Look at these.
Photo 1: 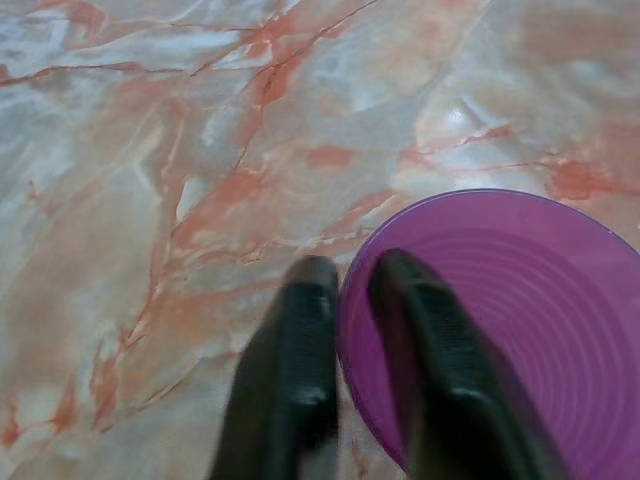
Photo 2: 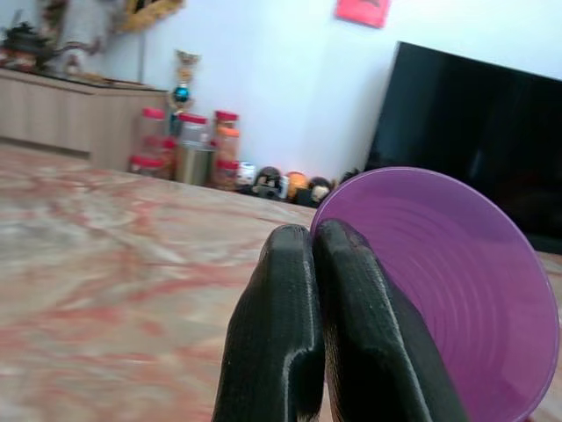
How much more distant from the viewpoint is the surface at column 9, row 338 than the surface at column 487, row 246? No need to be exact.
Approx. 17 cm

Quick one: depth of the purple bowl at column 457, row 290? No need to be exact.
Approx. 13 cm

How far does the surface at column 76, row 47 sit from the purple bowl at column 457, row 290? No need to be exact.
Approx. 136 cm

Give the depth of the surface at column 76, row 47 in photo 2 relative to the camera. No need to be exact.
Approx. 113 cm

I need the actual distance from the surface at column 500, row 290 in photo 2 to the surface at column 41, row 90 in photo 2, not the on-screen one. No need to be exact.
Approx. 106 cm

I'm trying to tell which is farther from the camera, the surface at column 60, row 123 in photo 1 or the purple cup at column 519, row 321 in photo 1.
The surface at column 60, row 123 in photo 1

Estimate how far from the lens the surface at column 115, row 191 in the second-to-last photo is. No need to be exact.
Approx. 23 cm

